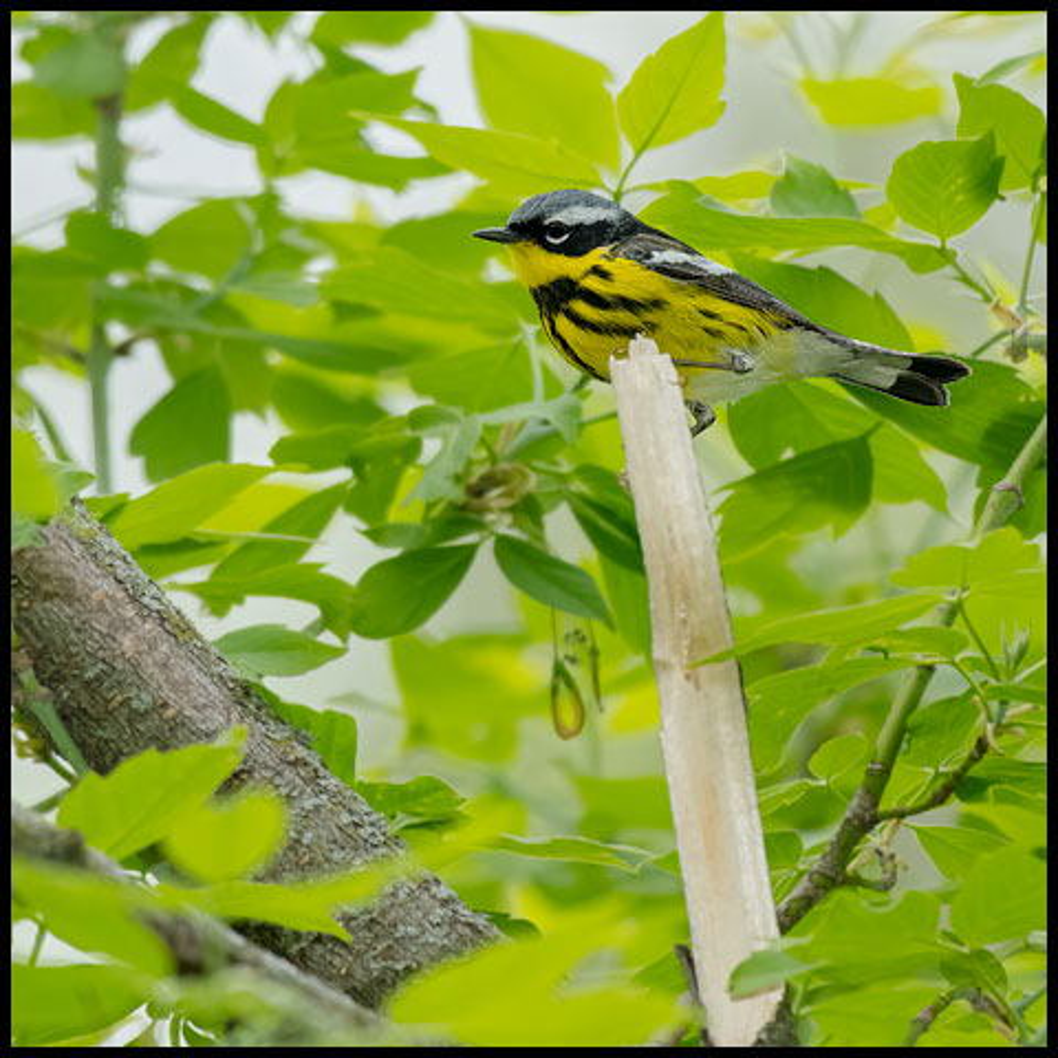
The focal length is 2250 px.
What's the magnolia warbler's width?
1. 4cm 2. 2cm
1

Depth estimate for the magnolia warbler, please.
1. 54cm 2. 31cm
1

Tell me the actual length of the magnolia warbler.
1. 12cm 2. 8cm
1

